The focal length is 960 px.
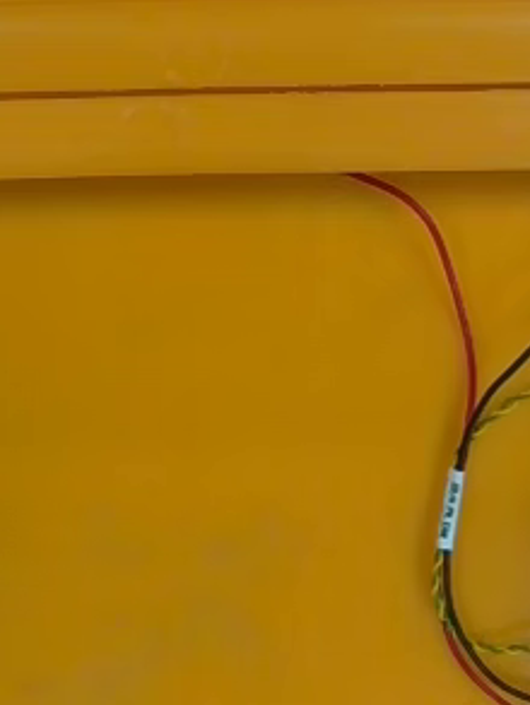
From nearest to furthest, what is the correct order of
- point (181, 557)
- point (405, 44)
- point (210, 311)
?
1. point (405, 44)
2. point (210, 311)
3. point (181, 557)

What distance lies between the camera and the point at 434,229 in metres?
0.252

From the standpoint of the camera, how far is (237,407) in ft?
0.871

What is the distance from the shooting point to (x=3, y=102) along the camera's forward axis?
0.176 meters

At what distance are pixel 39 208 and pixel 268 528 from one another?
4.38 inches

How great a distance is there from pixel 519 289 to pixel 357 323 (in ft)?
0.145

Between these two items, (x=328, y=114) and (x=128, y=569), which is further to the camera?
(x=128, y=569)

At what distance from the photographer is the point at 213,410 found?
10.44 inches

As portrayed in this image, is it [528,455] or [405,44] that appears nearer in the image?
[405,44]

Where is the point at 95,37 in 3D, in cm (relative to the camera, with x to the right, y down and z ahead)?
(-3.2, -5.9, 17.3)

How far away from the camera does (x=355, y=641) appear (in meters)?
0.289

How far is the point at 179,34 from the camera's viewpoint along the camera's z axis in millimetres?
174

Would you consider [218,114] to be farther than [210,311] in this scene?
No

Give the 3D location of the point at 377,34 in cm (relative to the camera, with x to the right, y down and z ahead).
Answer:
(2.1, -5.9, 17.6)

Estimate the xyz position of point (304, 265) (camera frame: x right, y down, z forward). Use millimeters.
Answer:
(10, -23, 255)

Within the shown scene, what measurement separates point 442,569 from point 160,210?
0.433ft

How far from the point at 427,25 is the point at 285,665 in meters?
0.194

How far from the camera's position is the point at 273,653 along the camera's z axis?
0.289m

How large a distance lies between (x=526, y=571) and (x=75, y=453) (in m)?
0.136

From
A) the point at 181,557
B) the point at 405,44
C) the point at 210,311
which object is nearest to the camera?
the point at 405,44

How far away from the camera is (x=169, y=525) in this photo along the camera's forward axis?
0.275m

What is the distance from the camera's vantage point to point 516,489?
0.277 metres
